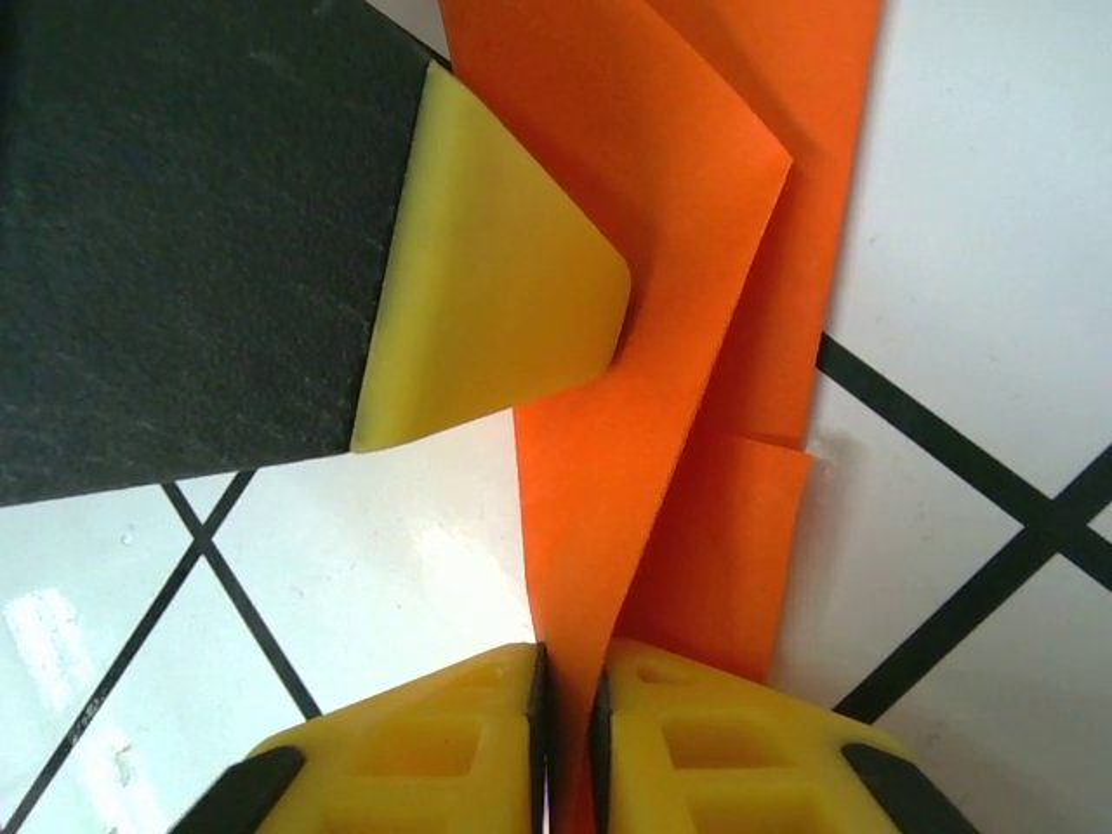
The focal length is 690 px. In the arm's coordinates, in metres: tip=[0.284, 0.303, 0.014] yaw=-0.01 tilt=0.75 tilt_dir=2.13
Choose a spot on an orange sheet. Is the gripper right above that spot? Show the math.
Orange sheet: pixel (619, 91)
Going straight down, the gripper lands at: (570, 677)
Offset right in the picture: about 0.011 m
Offset up in the picture: about 0.083 m
Picture right, in the arm's axes = (cos(yaw), sin(yaw)) = (cos(-0.01), sin(-0.01)) = (1.000, -0.010)
Picture up, in the arm's axes = (-sin(yaw), cos(yaw)) = (0.010, 1.000)
Move = offset right * picture right + offset up * picture up = 0.011 * (1.000, -0.010) + 0.083 * (0.010, 1.000) = (0.012, 0.083) m
Target = tip + move = (0.284, 0.303) + (0.012, 0.083) = (0.296, 0.386) m
Length of the move = sqrt(0.012^2 + 0.083^2) = 0.084 m
Lined up (within 0.02 m)? 0.084 >= 0.02, so no
